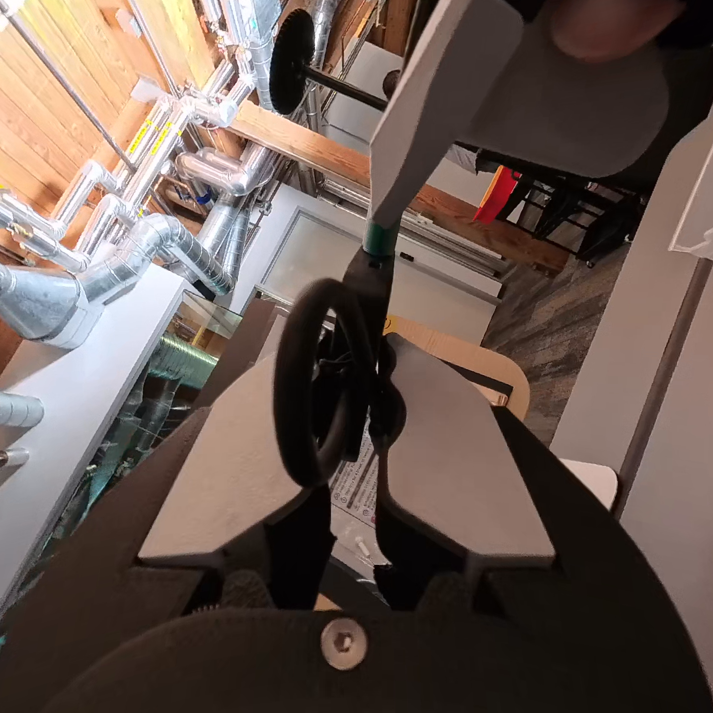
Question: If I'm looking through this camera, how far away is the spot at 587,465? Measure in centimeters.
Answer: Roughly 47.0 cm.

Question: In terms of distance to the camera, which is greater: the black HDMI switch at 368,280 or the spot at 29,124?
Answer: The spot at 29,124.

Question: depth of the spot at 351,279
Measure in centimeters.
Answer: Roughly 11.2 cm.

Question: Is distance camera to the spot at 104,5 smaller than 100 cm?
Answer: No.

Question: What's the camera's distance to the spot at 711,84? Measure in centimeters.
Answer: Roughly 83.3 cm.

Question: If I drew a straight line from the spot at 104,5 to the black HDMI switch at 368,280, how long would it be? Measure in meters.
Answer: Roughly 3.546 m.

